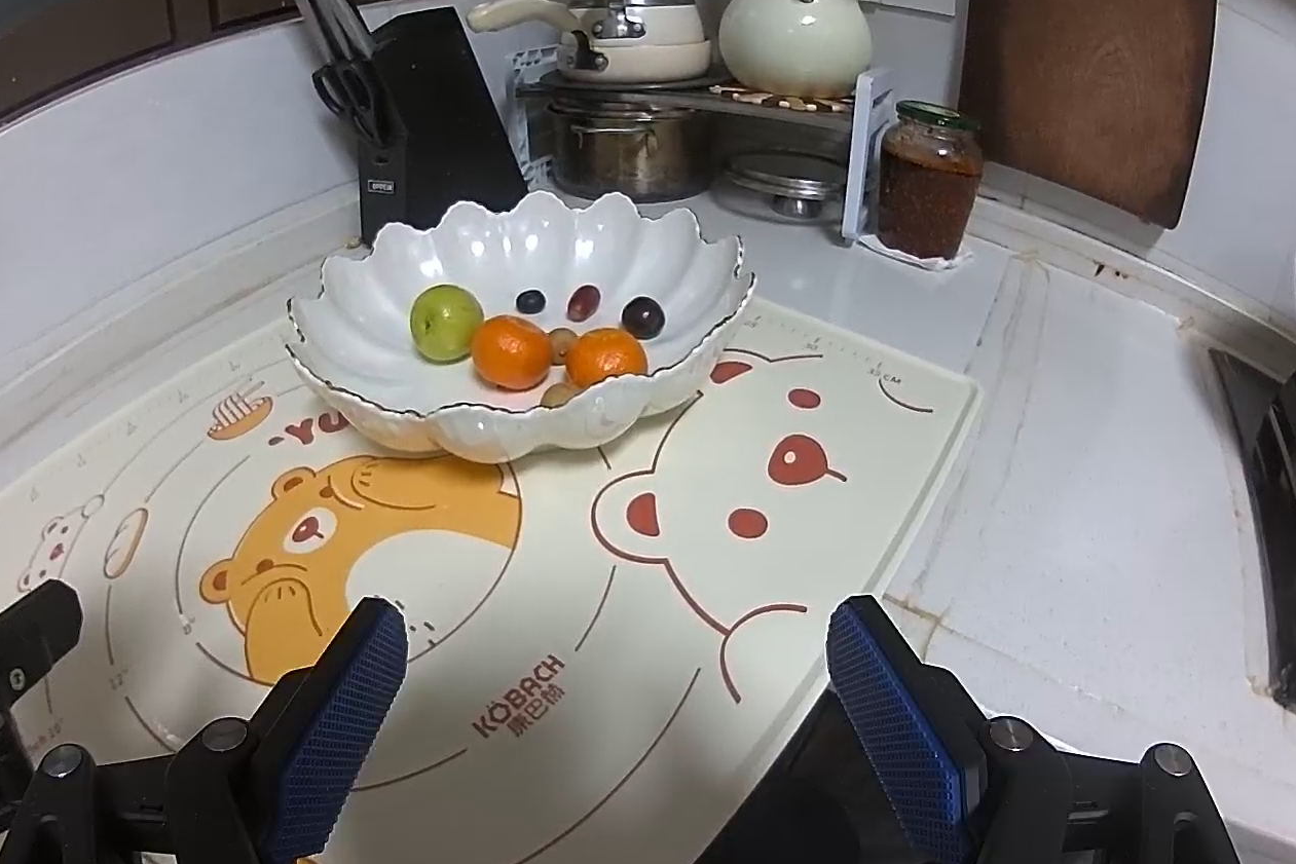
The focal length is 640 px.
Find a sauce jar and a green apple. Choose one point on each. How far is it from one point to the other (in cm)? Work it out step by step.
Sauce jar: at (926, 177), depth ≈ 49.6 cm
Green apple: at (446, 323), depth ≈ 37.9 cm
Gap across the image ≈ 42.2 cm
Depth gap = 49.6 - 37.9 = 11.7 cm
Distance = sqrt(gap across the image^2 + depth gap^2) = sqrt(42.2^2 + 11.7^2) = 43.8 cm
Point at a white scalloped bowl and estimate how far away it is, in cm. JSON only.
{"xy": [390, 310], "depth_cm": 43.5}
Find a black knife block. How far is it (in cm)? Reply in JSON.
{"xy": [441, 125], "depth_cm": 52.9}
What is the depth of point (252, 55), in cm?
44.5
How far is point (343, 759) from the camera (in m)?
0.08
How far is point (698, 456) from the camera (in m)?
0.34
